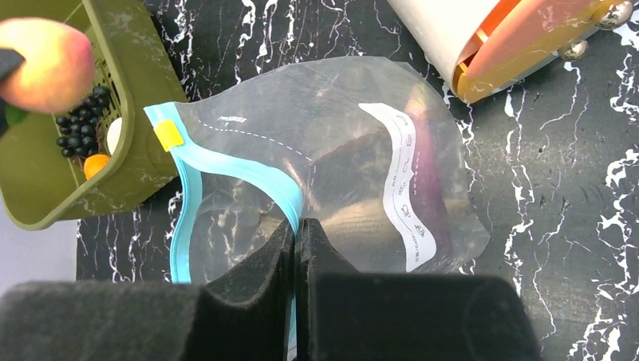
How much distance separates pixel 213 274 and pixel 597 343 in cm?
40.7

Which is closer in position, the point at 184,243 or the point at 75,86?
the point at 184,243

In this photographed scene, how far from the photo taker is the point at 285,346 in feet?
0.36

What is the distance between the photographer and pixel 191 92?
0.58 metres

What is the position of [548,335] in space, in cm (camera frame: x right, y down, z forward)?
(25.2, 17.0, 37.6)

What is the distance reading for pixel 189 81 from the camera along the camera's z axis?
1.897ft

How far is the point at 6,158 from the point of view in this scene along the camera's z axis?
20.24 inches

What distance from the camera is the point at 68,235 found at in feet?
2.24

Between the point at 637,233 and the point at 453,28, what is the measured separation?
0.30m

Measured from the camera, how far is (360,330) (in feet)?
0.10

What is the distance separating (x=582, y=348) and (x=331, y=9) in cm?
51.0

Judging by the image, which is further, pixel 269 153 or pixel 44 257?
pixel 44 257

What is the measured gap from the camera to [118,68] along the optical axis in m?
0.41

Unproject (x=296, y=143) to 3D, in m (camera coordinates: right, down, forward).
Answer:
(-0.013, -0.020, 0.189)

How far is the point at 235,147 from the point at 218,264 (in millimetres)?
68

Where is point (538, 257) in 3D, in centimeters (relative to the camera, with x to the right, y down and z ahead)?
(24.4, 8.6, 38.3)

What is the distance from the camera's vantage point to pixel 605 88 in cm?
36.5

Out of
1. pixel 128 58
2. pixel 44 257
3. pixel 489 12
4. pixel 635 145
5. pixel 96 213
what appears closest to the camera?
pixel 489 12

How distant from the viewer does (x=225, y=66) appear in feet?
1.81

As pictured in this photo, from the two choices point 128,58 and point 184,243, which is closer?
point 184,243

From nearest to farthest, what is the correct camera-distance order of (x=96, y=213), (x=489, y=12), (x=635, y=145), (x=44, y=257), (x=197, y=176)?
(x=197, y=176), (x=489, y=12), (x=635, y=145), (x=96, y=213), (x=44, y=257)

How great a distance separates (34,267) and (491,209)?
31.49 inches

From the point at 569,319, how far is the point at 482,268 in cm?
9.8
